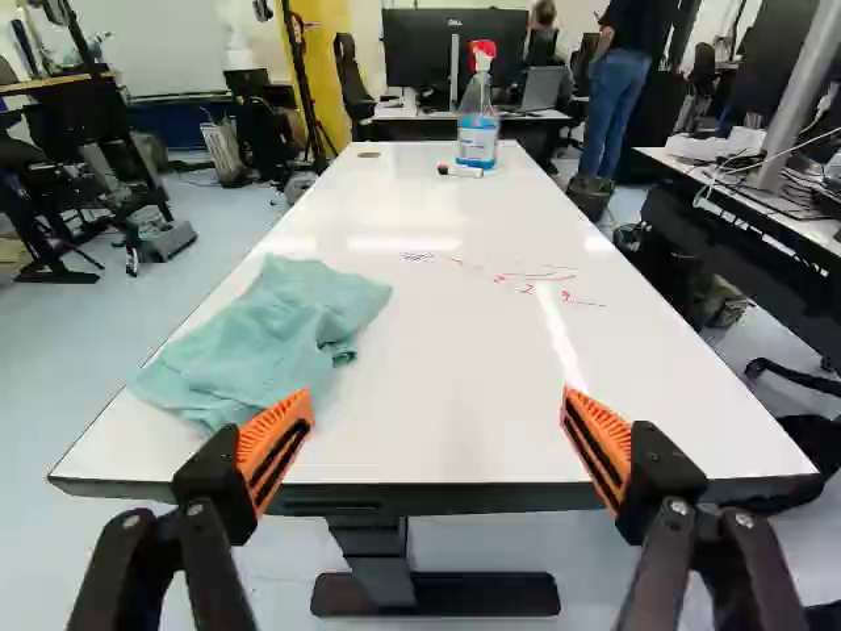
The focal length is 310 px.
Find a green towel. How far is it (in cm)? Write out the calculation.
Pixel: (279, 335)
Edge pixels: (187, 419), (350, 274)
Apparent span = √((350 - 187)² + (419 - 274)²) = 218 px
Actual span ≈ 22.9 cm
Depth = focal length × actual span / apparent span = 310 × 22.9 / 218 = 32.6 cm
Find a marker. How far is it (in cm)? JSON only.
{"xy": [460, 172], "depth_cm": 81.5}
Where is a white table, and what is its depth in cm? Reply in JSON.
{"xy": [434, 342], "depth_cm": 33.5}
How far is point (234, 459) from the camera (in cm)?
11.5
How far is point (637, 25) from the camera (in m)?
2.006
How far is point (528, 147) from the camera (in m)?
2.107
